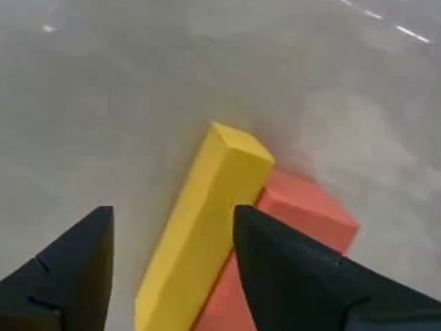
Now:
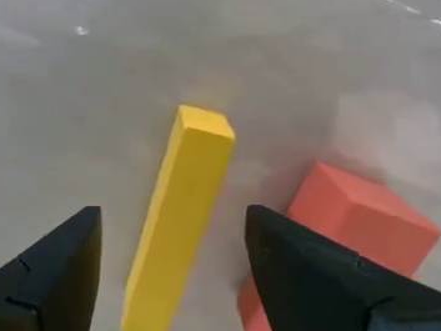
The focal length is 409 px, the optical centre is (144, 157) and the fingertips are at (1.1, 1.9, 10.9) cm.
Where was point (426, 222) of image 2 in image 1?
[345, 218]
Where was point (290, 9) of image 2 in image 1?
[252, 10]
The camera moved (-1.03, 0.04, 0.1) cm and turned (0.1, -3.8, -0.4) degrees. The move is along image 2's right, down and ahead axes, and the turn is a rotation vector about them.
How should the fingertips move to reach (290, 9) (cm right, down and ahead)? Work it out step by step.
In image 1: (252, 10)
Lens distortion: small
With the camera's turn undone = (252, 10) rotated by (-0.1, 3.8, 0.4) degrees = (283, 9)
Disparity in x = 283 - 290 = -7 px, too small to triangulate
Estimated depth: about 11.3 cm
Right of the camera = (x - centre x) * depth / focal length = (290 - 144) * 11.3 / 409 = 4.0 cm
Down from the camera = (y - centre y) * depth / focal length = (9 - 157) * 11.3 / 409 = -4.1 cm
From the fingertips = (right, down, depth) - fingertips = (4.0, -4.1, 11.3) - (1.1, 1.9, 10.9) = (2.9, -6.0, 0.4) cm
If I closed now, would that point be between the fingertips? no
